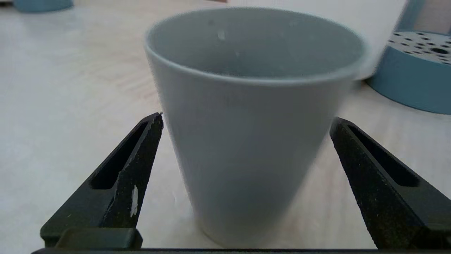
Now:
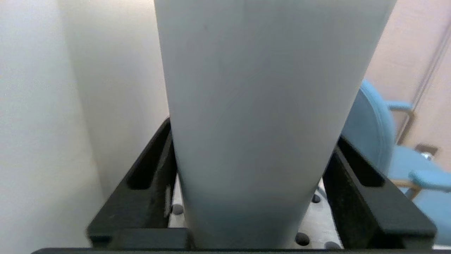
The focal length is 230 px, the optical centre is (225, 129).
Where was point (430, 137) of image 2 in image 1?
out of view
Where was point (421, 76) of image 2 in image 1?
out of view
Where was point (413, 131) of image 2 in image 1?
out of view
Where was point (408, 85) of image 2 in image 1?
out of view
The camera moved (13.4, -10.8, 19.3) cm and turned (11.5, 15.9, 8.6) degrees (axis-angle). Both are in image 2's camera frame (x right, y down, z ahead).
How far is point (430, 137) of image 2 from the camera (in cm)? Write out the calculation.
Match in image 1: out of view, so can't triangulate
Estimated depth ≈ 120.2 cm
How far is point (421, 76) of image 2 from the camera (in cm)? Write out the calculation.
Match in image 1: out of view, so can't triangulate
Estimated depth ≈ 106.9 cm
